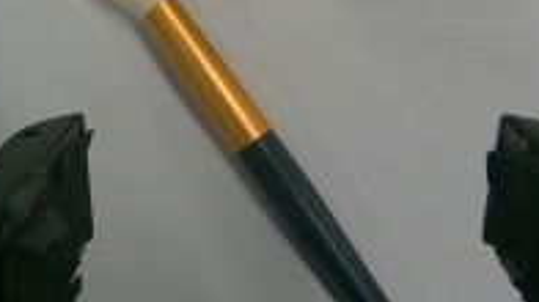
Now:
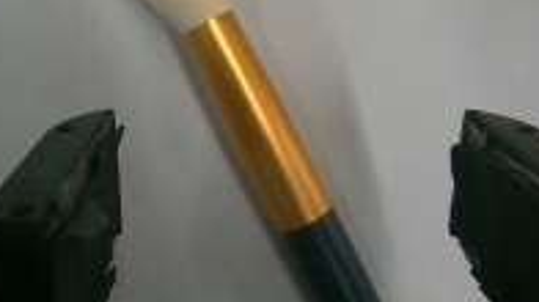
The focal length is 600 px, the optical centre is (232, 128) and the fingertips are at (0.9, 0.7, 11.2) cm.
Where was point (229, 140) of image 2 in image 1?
[190, 95]
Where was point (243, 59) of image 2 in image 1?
[189, 27]
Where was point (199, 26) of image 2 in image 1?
[153, 8]
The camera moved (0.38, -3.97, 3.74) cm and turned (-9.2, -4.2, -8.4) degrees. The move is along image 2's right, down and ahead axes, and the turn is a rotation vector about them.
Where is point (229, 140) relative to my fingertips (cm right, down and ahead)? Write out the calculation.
Match in image 1: (190, 95)
Lens distortion: small
Without the rotation = (190, 95) rotated by (9.2, 4.2, 8.4) degrees = (246, -6)
Disparity in y = -6 - 140 = -146 px
Pixels from centre = -6 - 128 = -134 px
Depth = (focal length * move down - pixels from centre * move ahead) / disparity = (600 * (-3.97) - (-134) * 3.74) / (-146) = (-2382 - (-501.16)) / (-146) = -1880.84 / (-146) = 12.9 cm
Right of the camera = (x - centre x) * depth / focal length = (229 - 232) * 12.9 / 600 = -0.1 cm
Down from the camera = (y - centre y) * depth / focal length = (140 - 128) * 12.9 / 600 = 0.3 cm
Offset = (right, down, depth) - fingertips = (-0.1, 0.3, 12.9) - (0.9, 0.7, 11.2) = (-1.0, -0.4, 1.7) cm
Between the fingers? no
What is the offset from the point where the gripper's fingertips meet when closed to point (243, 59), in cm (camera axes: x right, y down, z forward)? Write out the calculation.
Match in image 1: (189, 27)
Lens distortion: small
Without the rotation = (189, 27) rotated by (9.2, 4.2, 8.4) degrees = (255, -77)
Disparity in y = -77 - 59 = -136 px
Pixels from centre = -77 - 128 = -205 px
Depth = (focal length * move down - pixels from centre * move ahead) / disparity = (600 * (-3.97) - (-205) * 3.74) / (-136) = (-2382 - (-766.7)) / (-136) = -1615.3 / (-136) = 11.9 cm
Right of the camera = (x - centre x) * depth / focal length = (243 - 232) * 11.9 / 600 = 0.2 cm
Down from the camera = (y - centre y) * depth / focal length = (59 - 128) * 11.9 / 600 = -1.4 cm
Offset = (right, down, depth) - fingertips = (0.2, -1.4, 11.9) - (0.9, 0.7, 11.2) = (-0.7, -2.1, 0.7) cm
Between the fingers? maybe
